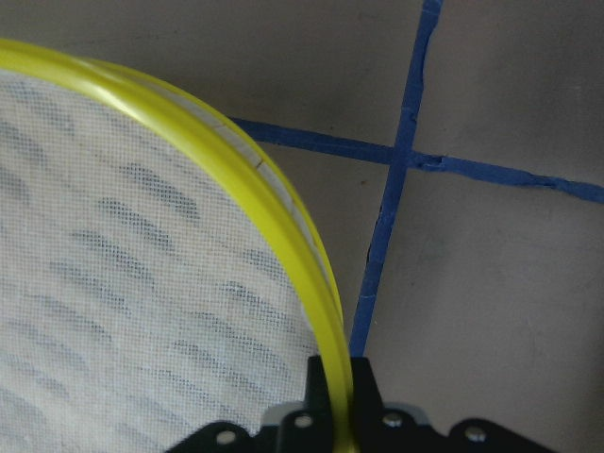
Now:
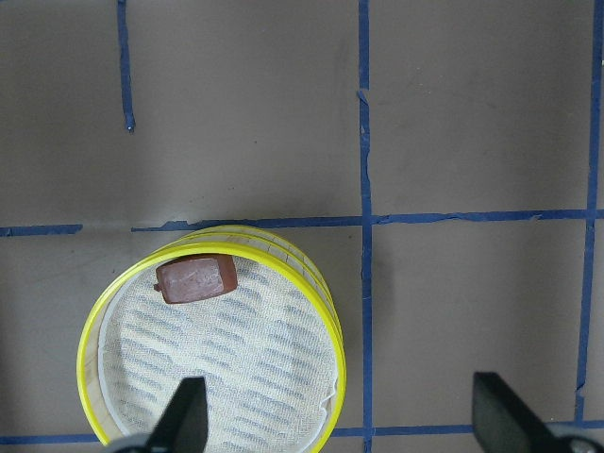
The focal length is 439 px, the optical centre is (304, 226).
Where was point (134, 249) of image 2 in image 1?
out of view
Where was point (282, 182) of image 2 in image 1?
[258, 48]
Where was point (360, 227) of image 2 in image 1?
[385, 168]
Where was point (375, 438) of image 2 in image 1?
out of view
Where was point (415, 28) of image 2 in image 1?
out of view
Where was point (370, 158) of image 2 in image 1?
[435, 38]
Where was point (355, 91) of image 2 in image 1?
out of view
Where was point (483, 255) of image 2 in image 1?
[581, 261]
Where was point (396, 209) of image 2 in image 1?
[458, 149]
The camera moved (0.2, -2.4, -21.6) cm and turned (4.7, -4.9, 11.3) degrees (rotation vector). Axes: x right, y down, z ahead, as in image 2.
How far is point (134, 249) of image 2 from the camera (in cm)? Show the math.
Same point in image 1: out of view, so can't triangulate
Depth by eye ≈ 46.6 cm
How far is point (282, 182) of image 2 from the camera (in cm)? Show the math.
Same point in image 1: (258, 48)
Lens distortion: small
Corrected for the turn = (258, 48) rotated by (-4.7, 4.9, -11.3) degrees = (267, 98)
Disparity in y = 98 − 182 = -84 px
Pixels from centre = 98 − 226 = -128 px
Depth = (focal length × move down − pixels from centre × move ahead) / disparity = (439 × (-2.4) − (-128) × (-21.6)) / (-84) = (-1053.6 − 2764.8) / (-84) = -3818.4 / (-84) = 45.5 cm
